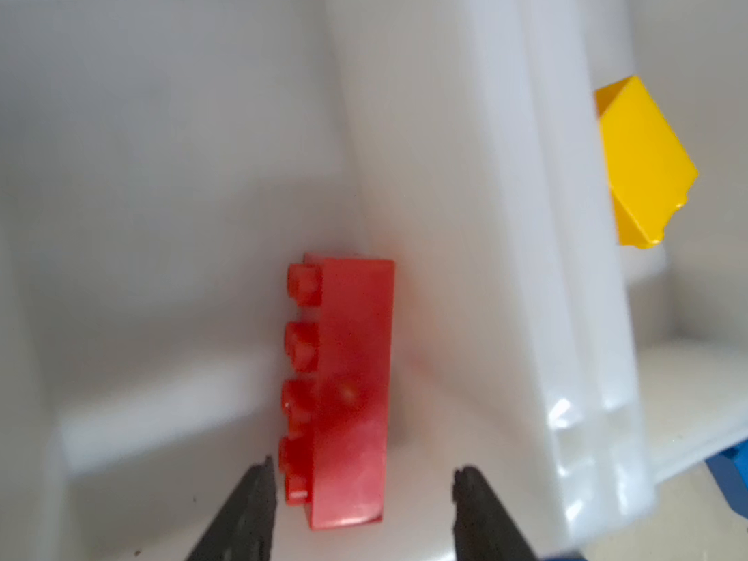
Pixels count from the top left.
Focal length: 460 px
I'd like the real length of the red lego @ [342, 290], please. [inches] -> Tip to tip, the red lego @ [342, 290] measures about 2.5 inches.
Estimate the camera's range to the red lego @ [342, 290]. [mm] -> The z-distance from the camera to the red lego @ [342, 290] is 115 millimetres.
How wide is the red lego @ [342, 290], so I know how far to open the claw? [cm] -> Side to side, the width of the red lego @ [342, 290] is about 2.9 centimetres.
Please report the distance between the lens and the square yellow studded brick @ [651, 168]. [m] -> Relative to the camera, the square yellow studded brick @ [651, 168] sits at a depth of 0.139 metres.
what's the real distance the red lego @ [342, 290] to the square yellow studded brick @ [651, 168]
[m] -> distance from the red lego @ [342, 290] to the square yellow studded brick @ [651, 168] is roughly 0.100 metres
